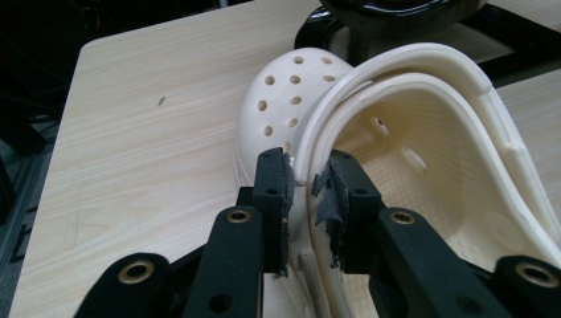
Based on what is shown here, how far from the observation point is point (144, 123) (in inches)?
11.74

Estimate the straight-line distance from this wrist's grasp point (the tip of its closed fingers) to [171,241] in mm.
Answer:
139

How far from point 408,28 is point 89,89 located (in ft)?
1.19

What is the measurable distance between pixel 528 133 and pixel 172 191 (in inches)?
11.90

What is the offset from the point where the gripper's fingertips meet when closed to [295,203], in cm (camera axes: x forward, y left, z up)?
(-2.0, 0.5, -0.7)

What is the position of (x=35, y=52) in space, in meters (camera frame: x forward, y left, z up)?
(1.202, 1.035, 0.451)

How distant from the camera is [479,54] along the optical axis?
317mm

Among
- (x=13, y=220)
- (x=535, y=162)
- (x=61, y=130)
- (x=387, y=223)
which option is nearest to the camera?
(x=387, y=223)

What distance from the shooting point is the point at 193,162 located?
10.09 inches

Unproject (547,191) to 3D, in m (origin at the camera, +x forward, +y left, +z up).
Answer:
(0.204, -0.190, -0.023)

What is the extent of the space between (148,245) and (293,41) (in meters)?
0.30

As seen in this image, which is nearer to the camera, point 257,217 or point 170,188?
point 257,217

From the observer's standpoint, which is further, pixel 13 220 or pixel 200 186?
pixel 13 220

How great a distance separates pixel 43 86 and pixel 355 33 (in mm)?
1560

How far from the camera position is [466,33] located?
348 mm

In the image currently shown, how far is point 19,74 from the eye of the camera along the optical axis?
1205 mm

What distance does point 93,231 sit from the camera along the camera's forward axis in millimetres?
220

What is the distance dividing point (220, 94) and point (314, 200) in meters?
0.25

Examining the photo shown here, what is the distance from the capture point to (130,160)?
0.869 ft

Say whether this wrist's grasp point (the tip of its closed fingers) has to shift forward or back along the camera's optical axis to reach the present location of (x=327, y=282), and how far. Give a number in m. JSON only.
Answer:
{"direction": "back", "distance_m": 0.025}

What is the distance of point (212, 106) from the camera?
30.5cm

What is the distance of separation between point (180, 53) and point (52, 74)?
4.160ft

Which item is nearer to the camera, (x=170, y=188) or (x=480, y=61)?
(x=170, y=188)

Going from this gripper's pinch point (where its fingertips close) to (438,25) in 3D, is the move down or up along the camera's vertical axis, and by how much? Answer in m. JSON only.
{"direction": "up", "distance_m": 0.094}

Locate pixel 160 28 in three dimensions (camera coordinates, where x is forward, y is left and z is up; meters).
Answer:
(0.450, 0.189, 0.206)

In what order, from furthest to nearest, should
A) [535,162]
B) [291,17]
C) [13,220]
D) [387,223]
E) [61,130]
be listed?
[13,220]
[291,17]
[61,130]
[535,162]
[387,223]

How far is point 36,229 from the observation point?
22.6 centimetres
